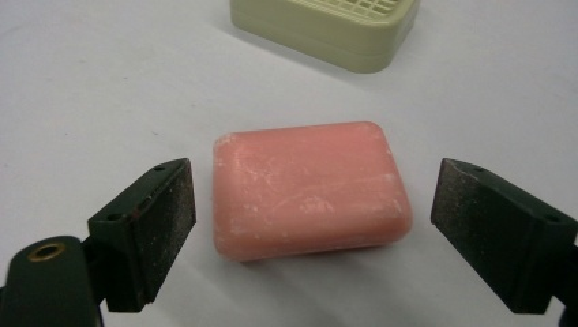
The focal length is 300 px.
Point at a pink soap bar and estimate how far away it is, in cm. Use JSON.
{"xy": [310, 196], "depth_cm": 11.2}
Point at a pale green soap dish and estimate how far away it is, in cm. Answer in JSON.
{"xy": [349, 32], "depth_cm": 17.2}
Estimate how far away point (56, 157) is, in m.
0.157
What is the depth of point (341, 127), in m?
0.129
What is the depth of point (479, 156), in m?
0.157
